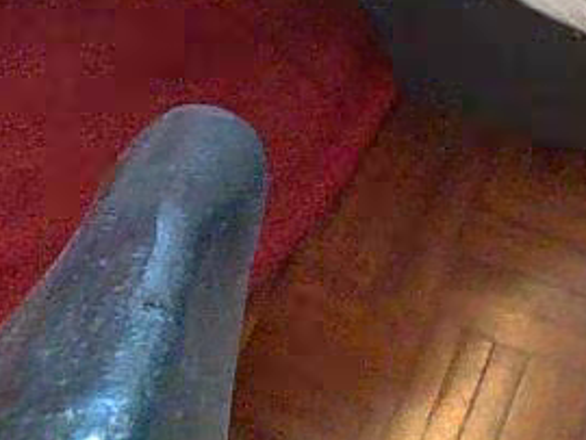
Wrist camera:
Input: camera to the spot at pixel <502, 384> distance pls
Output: 24.1 inches
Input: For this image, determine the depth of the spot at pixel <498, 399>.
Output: 24.1 inches
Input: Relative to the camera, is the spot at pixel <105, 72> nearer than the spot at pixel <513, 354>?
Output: yes
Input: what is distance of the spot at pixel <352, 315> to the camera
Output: 26.0 inches
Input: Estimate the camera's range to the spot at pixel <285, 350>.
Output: 26.5 inches
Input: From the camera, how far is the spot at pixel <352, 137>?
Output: 25.9 inches
